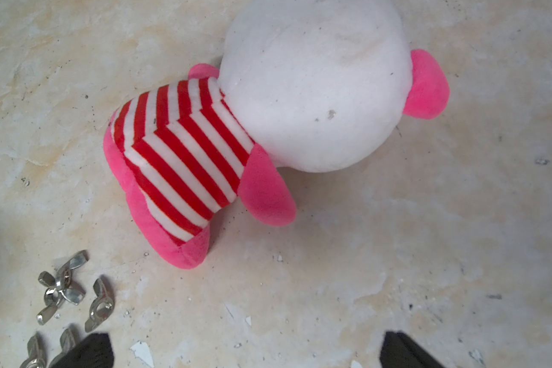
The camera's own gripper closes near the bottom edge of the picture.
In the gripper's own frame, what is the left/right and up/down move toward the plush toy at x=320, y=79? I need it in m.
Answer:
Go 0.041 metres to the right and 0.069 metres up.
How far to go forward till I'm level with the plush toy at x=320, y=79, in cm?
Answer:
I'd say 8.4 centimetres.
